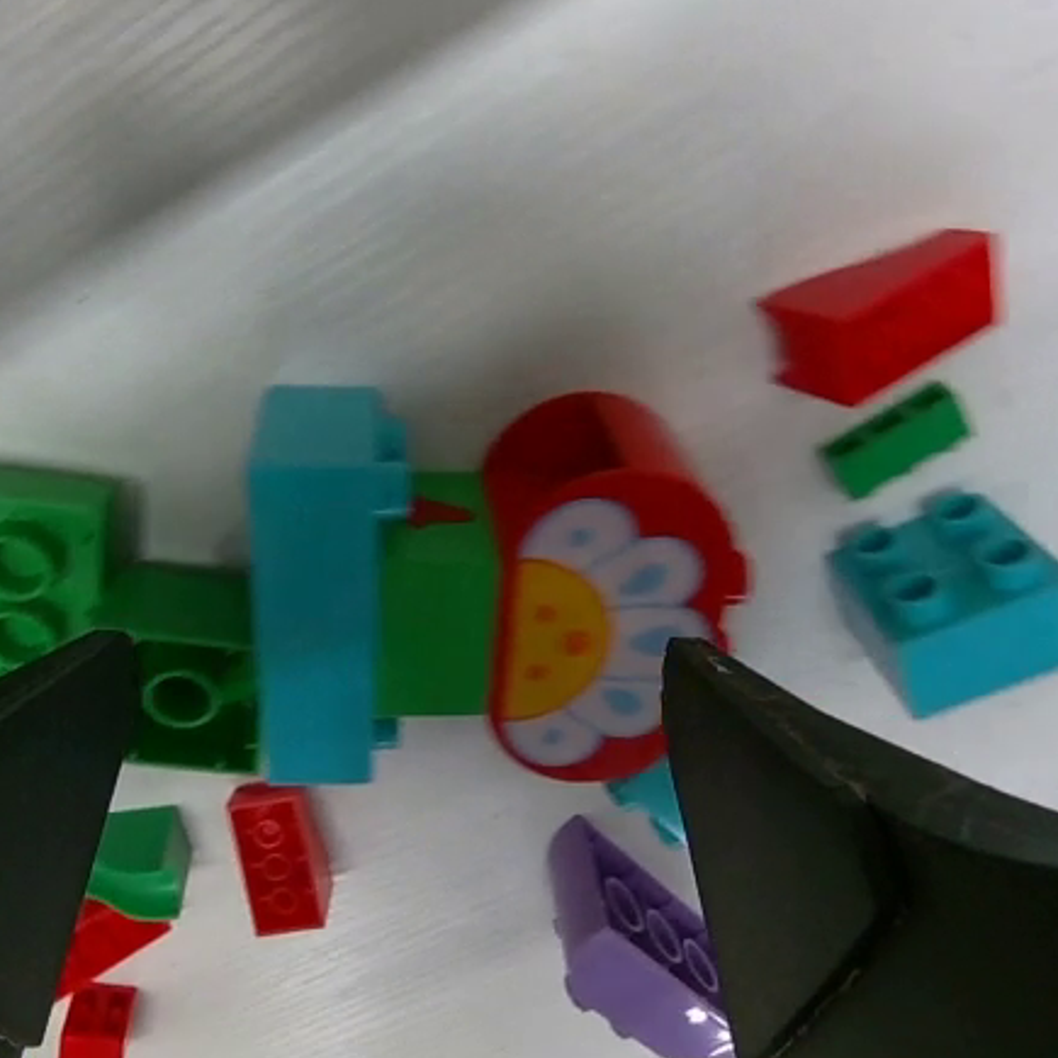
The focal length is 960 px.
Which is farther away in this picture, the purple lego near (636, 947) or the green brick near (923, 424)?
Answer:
the purple lego
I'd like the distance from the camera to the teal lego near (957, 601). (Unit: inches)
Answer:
6.4 inches
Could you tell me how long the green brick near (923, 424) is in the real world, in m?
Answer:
0.024 metres
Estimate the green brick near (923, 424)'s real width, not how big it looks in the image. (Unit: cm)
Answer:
1.1 centimetres
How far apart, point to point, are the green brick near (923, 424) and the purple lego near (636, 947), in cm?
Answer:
12.2 centimetres
